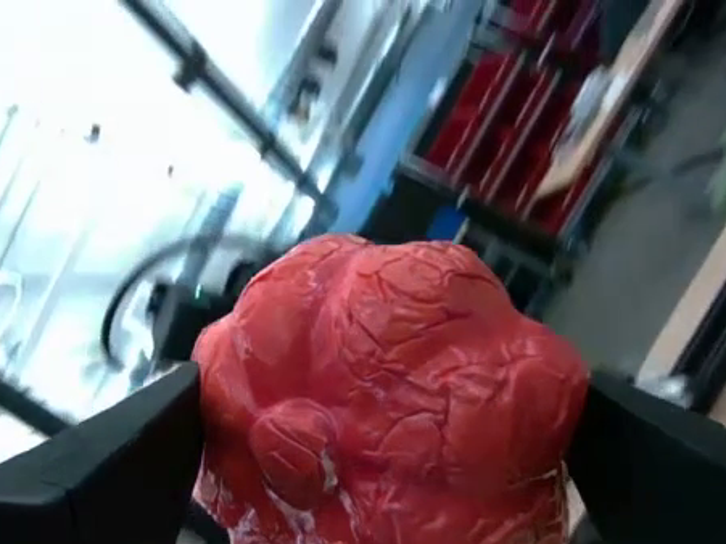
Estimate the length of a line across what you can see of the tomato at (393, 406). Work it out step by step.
True span ≈ 6.5 cm
Edges: (202, 406), (583, 406)
Apparent span = 583 − 202 = 381 px
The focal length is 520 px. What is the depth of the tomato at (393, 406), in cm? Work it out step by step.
Depth = focal length × true span ÷ apparent span = 520 × 6.5 ÷ 381 = 8.9 cm
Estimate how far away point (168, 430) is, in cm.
8.2
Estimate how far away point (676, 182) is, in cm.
261.5
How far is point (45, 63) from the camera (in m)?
2.400
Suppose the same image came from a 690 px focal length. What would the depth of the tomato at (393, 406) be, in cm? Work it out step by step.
Depth = focal length × true span ÷ apparent span = 690 × 6.5 ÷ 381 = 11.8 cm
